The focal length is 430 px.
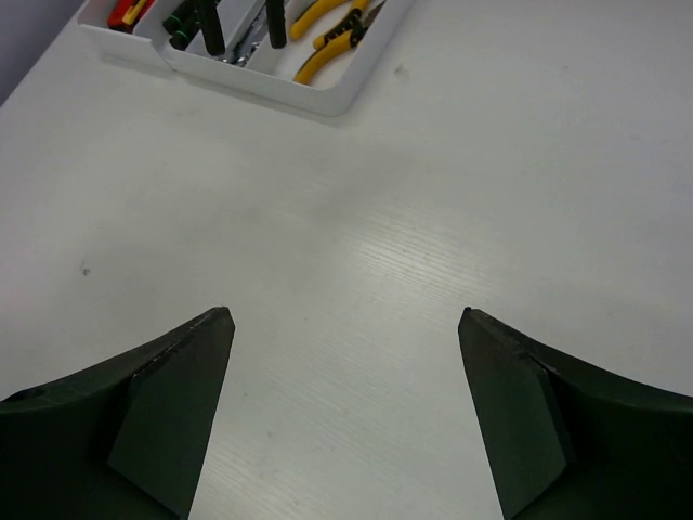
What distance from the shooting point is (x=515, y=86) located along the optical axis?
0.36 meters

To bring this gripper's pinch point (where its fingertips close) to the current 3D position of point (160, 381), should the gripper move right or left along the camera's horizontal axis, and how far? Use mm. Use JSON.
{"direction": "left", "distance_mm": 41}

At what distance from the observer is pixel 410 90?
1.263ft

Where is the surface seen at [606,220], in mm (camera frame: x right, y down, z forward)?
(189, -27, 302)

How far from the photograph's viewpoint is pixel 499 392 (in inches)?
4.29

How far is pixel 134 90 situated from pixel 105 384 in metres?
0.49

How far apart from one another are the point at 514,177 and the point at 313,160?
0.17m

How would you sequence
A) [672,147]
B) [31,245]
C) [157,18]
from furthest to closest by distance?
[157,18] > [31,245] > [672,147]

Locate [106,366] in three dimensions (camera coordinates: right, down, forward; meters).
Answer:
(-0.051, 0.024, 0.092)

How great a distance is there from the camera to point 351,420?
29.7cm

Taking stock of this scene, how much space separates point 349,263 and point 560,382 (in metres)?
0.26

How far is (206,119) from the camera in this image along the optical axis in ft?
1.43

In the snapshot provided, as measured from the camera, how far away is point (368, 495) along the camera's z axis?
0.28 m

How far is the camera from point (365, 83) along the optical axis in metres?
0.40

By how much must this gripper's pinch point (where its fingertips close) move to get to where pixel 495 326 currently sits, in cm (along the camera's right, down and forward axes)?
(4.2, -0.2, -3.1)

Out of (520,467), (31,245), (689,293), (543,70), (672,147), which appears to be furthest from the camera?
(31,245)

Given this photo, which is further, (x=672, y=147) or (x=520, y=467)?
(x=672, y=147)

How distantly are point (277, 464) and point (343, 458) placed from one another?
4.8cm

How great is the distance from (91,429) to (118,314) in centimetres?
34.7

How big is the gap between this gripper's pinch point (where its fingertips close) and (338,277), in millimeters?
188

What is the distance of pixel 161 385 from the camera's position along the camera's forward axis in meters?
0.10

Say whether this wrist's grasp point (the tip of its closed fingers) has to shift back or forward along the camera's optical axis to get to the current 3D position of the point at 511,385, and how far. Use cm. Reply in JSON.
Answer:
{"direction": "back", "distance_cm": 4.8}

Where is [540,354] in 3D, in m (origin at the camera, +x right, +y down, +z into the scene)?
(0.045, 0.022, 0.097)

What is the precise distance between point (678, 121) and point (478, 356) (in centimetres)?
31.1

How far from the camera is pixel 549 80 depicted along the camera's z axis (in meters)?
0.35

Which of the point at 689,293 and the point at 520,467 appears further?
the point at 689,293

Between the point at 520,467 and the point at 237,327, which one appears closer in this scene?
the point at 520,467
